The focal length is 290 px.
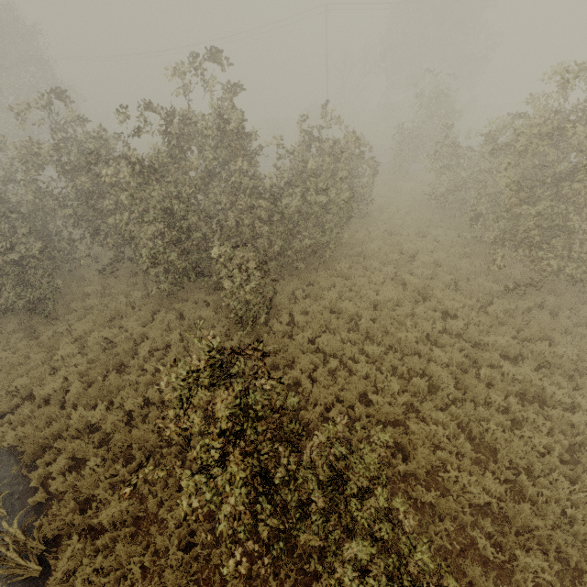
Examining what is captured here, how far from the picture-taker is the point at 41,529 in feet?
19.0

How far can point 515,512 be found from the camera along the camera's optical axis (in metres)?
5.41

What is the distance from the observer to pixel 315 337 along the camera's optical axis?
9.84 m

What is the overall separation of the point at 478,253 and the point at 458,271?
5.77 feet

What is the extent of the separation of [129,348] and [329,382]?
269 inches

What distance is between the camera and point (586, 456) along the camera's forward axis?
605 cm

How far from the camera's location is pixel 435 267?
11500mm

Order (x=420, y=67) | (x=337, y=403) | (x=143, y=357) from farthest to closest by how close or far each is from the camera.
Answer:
(x=420, y=67) > (x=143, y=357) > (x=337, y=403)

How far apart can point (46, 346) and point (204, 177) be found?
803 centimetres

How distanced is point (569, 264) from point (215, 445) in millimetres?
10197

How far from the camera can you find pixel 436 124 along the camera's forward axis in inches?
811

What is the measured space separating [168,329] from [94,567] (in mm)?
6549

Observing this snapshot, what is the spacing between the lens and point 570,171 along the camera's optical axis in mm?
7793

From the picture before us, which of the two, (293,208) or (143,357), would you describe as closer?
(143,357)

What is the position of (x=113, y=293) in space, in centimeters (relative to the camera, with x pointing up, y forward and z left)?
(2, 1273, 782)

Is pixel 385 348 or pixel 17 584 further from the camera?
pixel 385 348

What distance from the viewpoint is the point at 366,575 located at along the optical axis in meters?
3.61

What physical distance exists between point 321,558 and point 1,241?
44.9 feet

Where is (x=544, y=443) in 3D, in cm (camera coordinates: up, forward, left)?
(-312, 611, -522)

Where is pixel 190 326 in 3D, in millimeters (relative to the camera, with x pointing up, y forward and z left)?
(-1241, 10883, 3826)

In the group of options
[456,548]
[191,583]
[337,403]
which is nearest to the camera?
[191,583]
